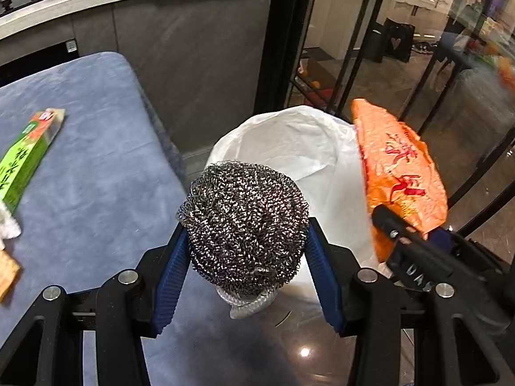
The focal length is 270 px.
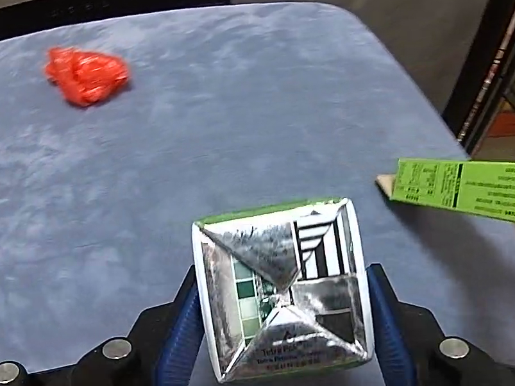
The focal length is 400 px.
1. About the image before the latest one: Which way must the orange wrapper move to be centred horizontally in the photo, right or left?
left
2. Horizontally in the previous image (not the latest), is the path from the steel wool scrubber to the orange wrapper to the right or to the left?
right
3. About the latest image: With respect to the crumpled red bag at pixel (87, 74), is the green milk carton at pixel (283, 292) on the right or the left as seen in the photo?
right
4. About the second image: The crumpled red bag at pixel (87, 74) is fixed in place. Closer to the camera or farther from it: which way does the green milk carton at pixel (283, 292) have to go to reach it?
farther
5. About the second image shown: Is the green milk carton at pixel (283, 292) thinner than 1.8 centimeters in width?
no
